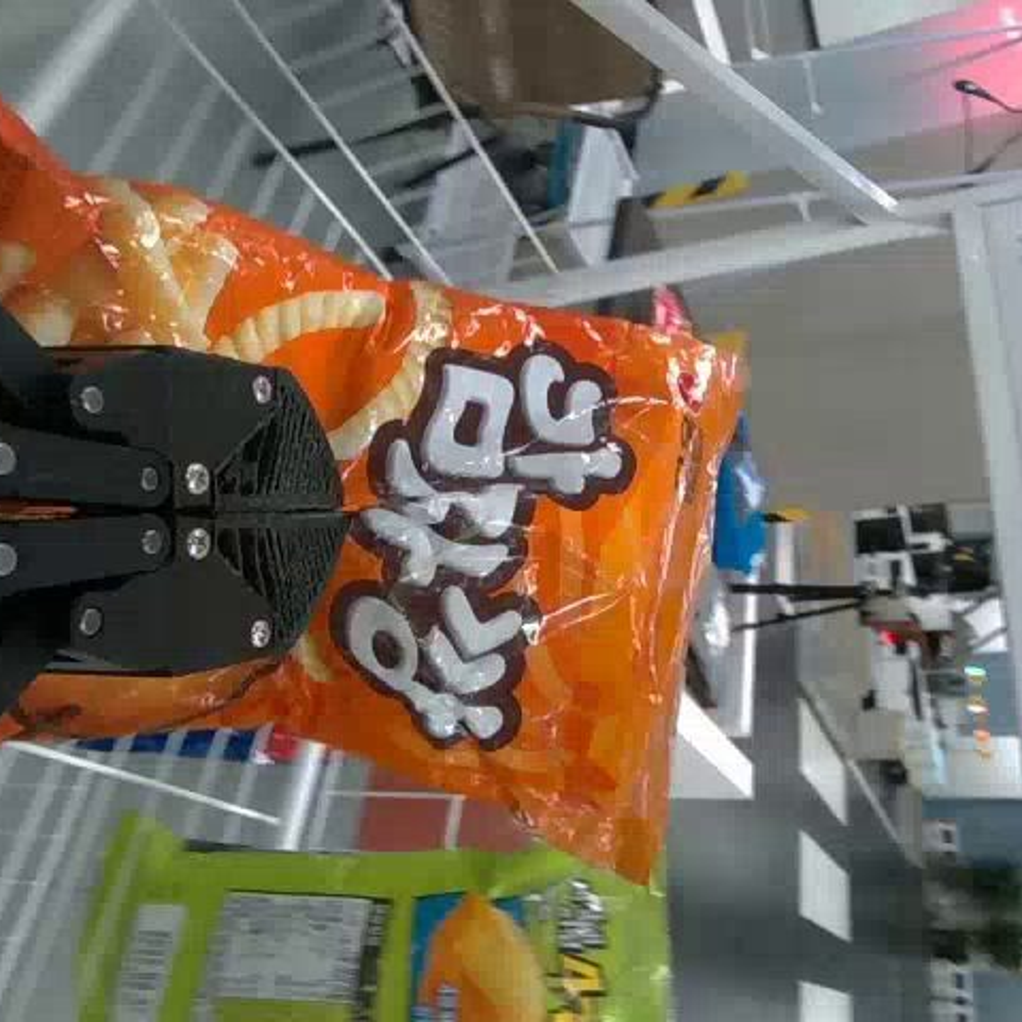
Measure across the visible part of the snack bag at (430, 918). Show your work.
Physical size ≈ 22.6 cm
Opposite edges: (88, 918), (665, 918)
Size in pixels = 665 − 88 = 577 px
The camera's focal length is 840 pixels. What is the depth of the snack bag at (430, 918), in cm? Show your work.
Depth = focal length × physical size / size in pixels = 840 × 22.6 / 577 = 32.9 cm
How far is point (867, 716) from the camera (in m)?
6.84
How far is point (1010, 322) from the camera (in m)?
0.41
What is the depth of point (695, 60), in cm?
40.1
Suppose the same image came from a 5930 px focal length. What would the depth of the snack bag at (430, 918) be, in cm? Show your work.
Depth = focal length × physical size / size in pixels = 5930 × 22.6 / 577 = 232.3 cm
